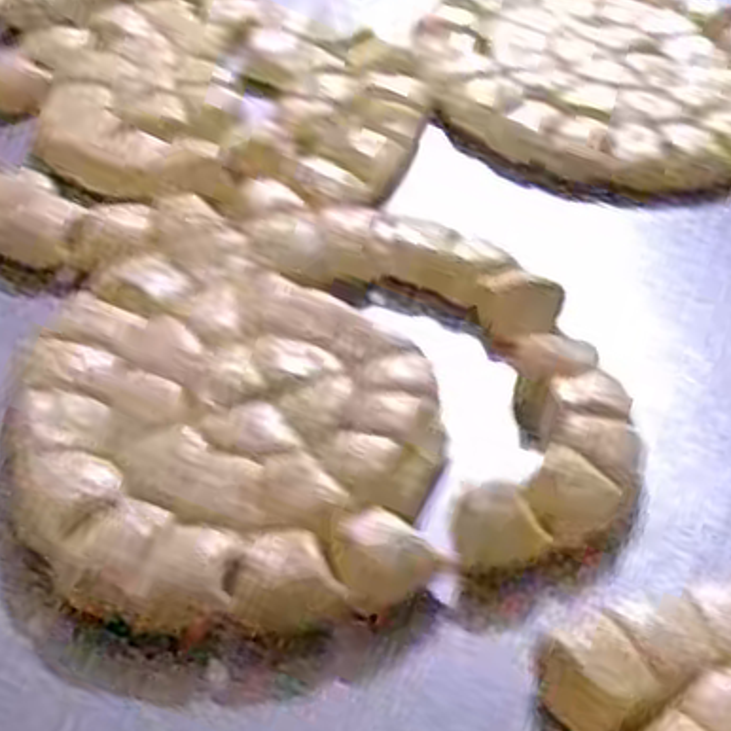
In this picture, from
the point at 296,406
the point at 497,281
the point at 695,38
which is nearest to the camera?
the point at 296,406

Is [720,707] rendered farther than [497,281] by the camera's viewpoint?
No

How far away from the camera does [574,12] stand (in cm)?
99.9

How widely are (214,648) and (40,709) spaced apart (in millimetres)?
72

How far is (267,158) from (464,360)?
0.205 meters

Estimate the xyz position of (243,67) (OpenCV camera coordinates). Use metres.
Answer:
(-0.084, -0.208, 0.925)

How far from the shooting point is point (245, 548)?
0.580m

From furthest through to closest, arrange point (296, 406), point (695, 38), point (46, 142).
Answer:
1. point (695, 38)
2. point (46, 142)
3. point (296, 406)

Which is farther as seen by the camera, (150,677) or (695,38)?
(695,38)

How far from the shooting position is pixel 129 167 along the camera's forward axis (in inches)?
31.66

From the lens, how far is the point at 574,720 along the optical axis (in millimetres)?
519

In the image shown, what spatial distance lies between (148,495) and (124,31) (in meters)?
0.441

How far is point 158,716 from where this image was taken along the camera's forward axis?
0.560 m

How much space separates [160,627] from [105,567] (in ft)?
0.118

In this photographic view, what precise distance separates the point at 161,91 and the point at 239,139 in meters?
0.077

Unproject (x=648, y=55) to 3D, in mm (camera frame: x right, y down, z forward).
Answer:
(208, -229, 944)

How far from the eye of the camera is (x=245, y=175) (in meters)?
0.808

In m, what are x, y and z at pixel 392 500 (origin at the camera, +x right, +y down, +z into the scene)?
(0.013, 0.063, 0.614)

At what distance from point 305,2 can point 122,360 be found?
44.3 cm

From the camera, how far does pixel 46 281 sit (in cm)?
75.0

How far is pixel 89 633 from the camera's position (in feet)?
1.849

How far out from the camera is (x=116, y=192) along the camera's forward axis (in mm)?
790
